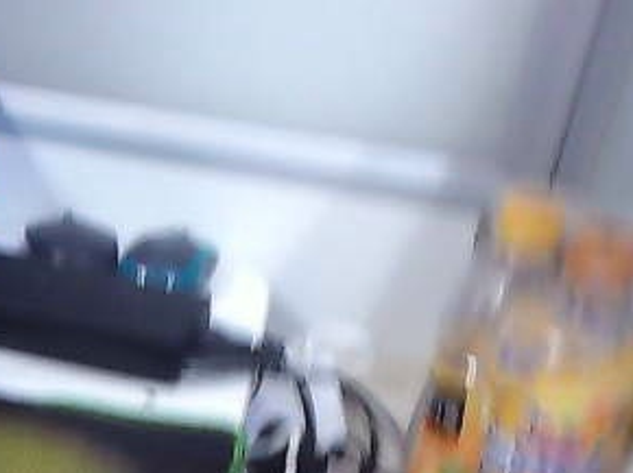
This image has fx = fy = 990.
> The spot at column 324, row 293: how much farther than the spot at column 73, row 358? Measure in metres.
About 0.206 meters
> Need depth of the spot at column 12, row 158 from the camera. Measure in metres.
About 0.744 meters
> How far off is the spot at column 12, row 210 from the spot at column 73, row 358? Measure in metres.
About 0.226 meters
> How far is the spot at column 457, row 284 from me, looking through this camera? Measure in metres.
About 0.766 meters
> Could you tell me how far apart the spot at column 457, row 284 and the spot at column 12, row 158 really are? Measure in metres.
About 0.350 meters
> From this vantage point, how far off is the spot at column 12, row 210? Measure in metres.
About 0.754 meters
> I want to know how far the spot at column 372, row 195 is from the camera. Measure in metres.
About 0.747 meters
